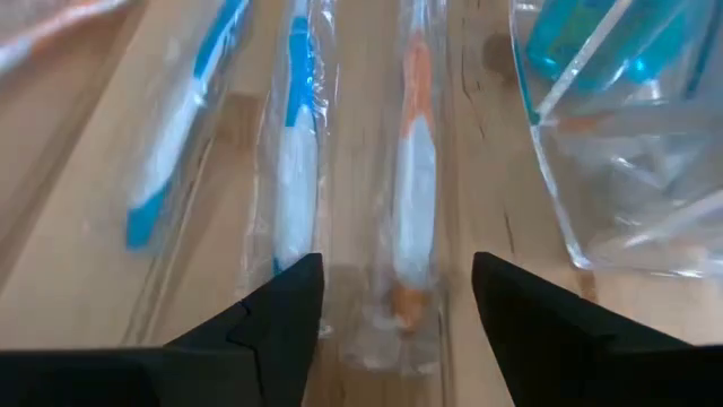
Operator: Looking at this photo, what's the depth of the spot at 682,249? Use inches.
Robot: Maybe 4.6 inches.
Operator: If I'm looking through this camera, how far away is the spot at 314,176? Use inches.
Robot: Its depth is about 4.6 inches.
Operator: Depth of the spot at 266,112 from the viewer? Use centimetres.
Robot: 12.8 centimetres, roughly.
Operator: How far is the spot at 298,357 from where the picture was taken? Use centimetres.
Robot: It's roughly 8.0 centimetres from the lens.
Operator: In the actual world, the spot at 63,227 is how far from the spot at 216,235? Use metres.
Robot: Around 0.043 metres, point to point.
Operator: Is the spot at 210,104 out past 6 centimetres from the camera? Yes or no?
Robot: Yes.
